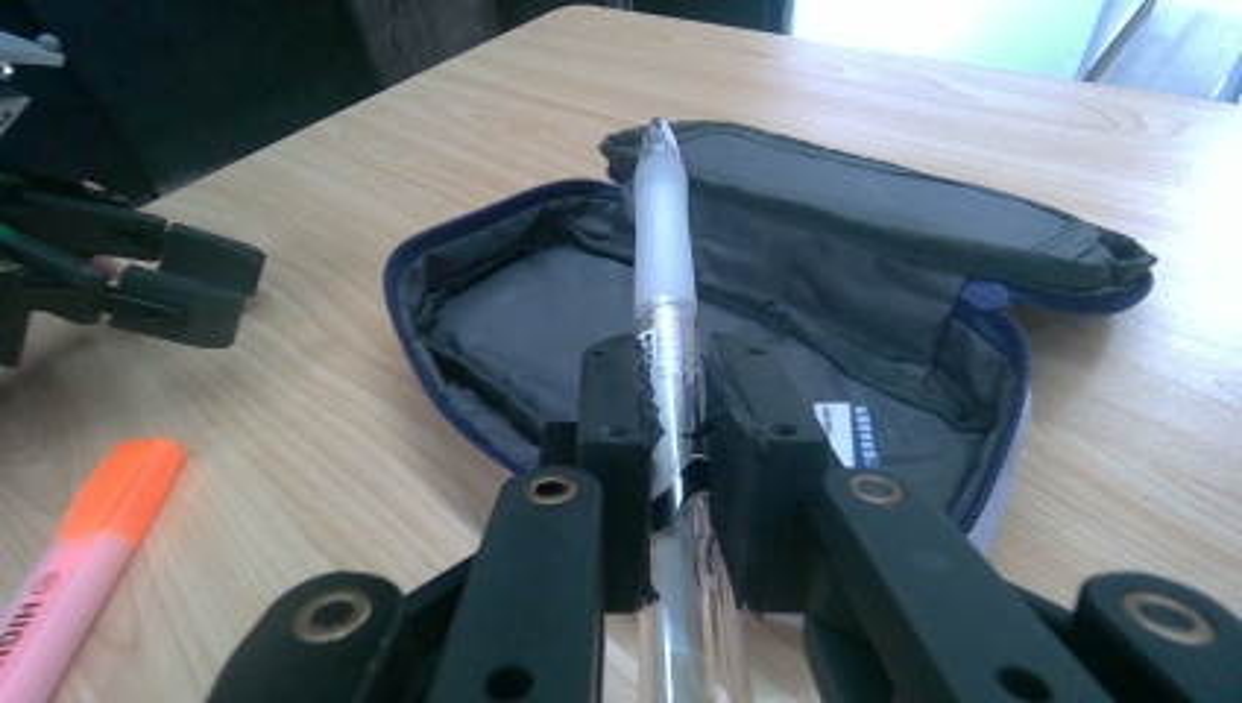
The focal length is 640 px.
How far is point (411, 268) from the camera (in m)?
0.248
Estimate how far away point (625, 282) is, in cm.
27.3
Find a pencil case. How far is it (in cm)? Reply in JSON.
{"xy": [868, 259], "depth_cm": 22.5}
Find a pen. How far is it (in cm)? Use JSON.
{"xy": [62, 593], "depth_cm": 19.4}
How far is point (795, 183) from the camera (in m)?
0.265
